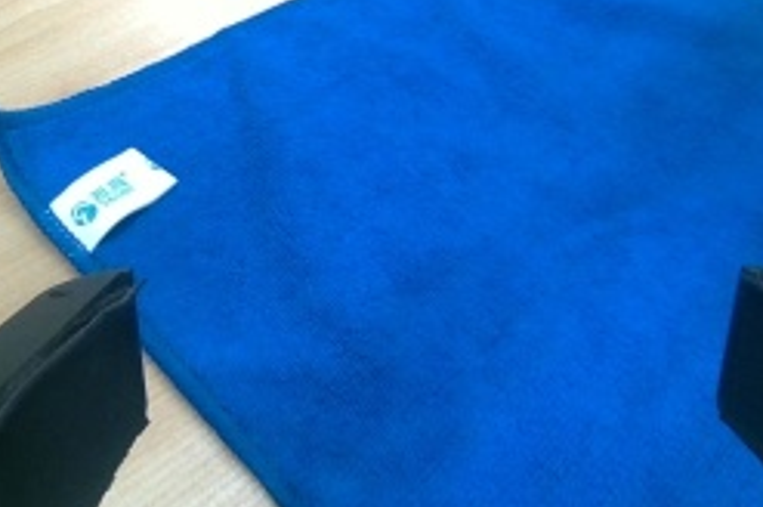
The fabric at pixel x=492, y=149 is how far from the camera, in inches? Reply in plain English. The fabric at pixel x=492, y=149 has a depth from the camera of 9.0 in.
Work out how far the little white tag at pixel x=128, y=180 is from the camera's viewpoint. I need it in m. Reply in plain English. The little white tag at pixel x=128, y=180 is at a depth of 0.208 m.
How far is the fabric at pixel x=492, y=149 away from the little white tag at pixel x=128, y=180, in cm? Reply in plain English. The Euclidean distance from the fabric at pixel x=492, y=149 to the little white tag at pixel x=128, y=180 measures 12.0 cm.
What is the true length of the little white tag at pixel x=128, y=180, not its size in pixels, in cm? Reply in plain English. The overall length of the little white tag at pixel x=128, y=180 works out to 3.2 cm.
